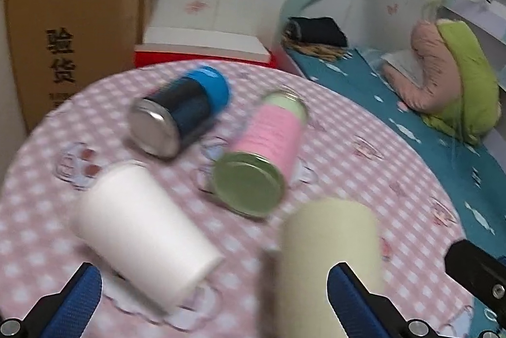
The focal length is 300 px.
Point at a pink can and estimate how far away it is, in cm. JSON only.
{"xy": [252, 175], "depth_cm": 23.3}
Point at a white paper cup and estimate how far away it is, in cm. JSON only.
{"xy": [126, 217], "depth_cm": 17.3}
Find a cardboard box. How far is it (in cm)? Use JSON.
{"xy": [72, 15], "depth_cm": 78.5}
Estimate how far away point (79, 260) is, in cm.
20.8
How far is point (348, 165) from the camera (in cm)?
34.6
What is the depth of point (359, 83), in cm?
130.3
